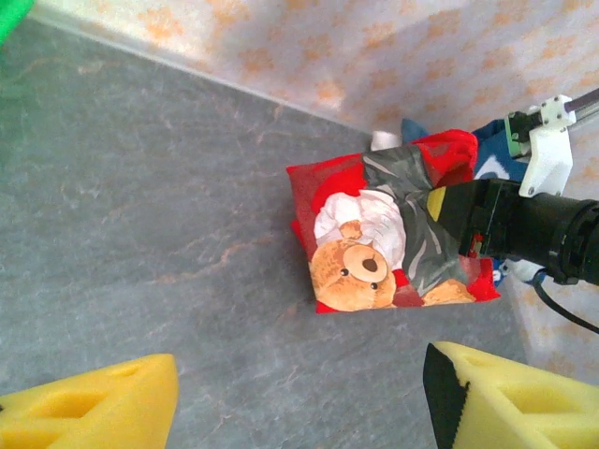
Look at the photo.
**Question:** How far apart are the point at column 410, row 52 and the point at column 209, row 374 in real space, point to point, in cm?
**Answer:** Around 54.9 cm

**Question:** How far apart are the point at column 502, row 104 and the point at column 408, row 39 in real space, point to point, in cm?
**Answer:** Around 29.4 cm

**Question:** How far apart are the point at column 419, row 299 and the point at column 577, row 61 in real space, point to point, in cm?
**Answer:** Around 56.0 cm

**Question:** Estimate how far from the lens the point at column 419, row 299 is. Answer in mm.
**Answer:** Around 386 mm

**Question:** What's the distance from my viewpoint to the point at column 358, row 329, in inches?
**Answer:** Around 21.1 in

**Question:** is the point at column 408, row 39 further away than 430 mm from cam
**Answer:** Yes

